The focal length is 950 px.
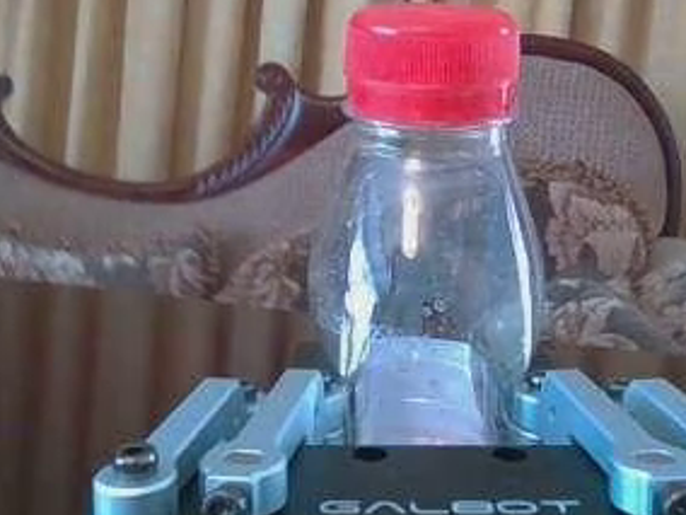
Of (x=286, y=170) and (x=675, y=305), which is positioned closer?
(x=675, y=305)

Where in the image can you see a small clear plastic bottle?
(428, 226)

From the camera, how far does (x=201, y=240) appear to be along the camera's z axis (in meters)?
1.767

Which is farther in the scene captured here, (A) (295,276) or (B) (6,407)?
(A) (295,276)

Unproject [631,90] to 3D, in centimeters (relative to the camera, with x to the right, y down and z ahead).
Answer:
(56.2, -32.5, 180.0)

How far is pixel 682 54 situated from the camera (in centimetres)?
230.5

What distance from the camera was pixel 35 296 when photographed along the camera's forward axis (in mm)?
656

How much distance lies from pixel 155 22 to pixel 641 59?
1.233 meters

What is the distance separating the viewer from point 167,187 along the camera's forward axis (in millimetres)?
1887

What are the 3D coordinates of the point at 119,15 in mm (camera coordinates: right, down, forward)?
(-574, -623, 2395)

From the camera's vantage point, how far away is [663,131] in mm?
1801

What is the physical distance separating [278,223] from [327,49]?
0.641 metres

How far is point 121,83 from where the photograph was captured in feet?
7.976

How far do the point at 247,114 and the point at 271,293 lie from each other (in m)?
0.897

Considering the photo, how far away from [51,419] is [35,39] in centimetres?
210.4

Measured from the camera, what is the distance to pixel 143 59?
2371mm

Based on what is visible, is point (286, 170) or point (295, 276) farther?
point (286, 170)

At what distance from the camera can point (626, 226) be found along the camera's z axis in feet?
5.171
